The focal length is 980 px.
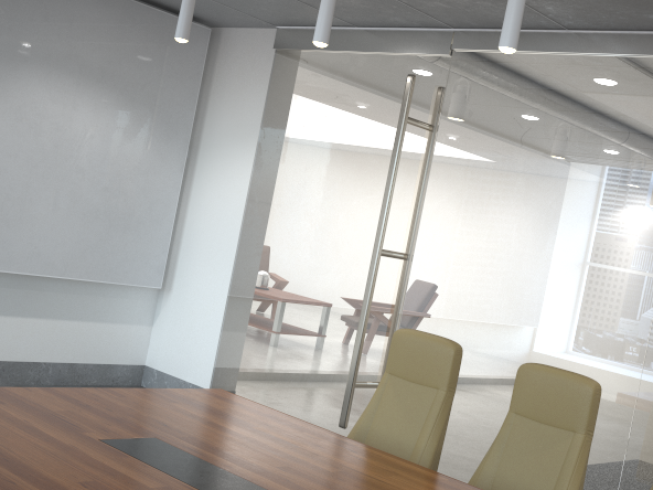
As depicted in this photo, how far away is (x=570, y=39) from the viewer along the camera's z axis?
21.8ft

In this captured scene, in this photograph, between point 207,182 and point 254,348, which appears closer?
point 254,348

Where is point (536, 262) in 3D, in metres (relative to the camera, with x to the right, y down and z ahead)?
(1.45, 0.12, 6.67)

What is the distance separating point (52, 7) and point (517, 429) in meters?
5.47

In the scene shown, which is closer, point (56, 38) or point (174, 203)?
point (56, 38)

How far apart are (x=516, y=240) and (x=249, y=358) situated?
9.24 feet

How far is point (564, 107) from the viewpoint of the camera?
6662 mm

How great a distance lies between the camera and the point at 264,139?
28.6 ft

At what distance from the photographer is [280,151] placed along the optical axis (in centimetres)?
856

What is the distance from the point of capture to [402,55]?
774cm

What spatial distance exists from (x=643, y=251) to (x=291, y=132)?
3461 millimetres

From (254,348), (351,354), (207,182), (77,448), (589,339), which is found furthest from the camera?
(207,182)

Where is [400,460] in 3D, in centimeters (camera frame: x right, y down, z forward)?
(33, 96, 431)

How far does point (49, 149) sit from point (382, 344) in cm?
321

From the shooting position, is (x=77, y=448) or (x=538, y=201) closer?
(x=77, y=448)

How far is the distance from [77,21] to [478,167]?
3601 mm

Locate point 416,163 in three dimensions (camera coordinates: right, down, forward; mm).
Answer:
(693, -624, 7501)

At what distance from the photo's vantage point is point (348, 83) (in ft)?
26.6

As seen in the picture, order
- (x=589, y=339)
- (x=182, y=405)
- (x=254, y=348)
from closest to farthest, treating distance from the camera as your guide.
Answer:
(x=182, y=405) → (x=589, y=339) → (x=254, y=348)

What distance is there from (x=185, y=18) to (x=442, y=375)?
7.29 ft

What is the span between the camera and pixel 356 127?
7978 millimetres

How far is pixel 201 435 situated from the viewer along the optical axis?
162 inches

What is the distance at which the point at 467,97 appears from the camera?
23.8ft
